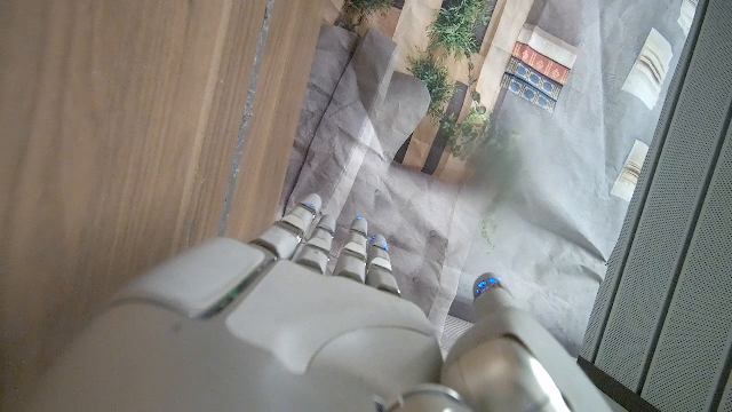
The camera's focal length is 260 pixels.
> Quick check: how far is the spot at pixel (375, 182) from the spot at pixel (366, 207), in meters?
approximately 0.056 meters
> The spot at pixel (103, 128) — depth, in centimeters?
approximately 13.4 centimeters
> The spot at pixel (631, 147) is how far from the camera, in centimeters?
approximately 61.3 centimeters
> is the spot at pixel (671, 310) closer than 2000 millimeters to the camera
yes
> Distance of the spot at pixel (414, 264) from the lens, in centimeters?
approximately 59.0 centimeters
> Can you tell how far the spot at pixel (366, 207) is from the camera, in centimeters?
approximately 57.0 centimeters
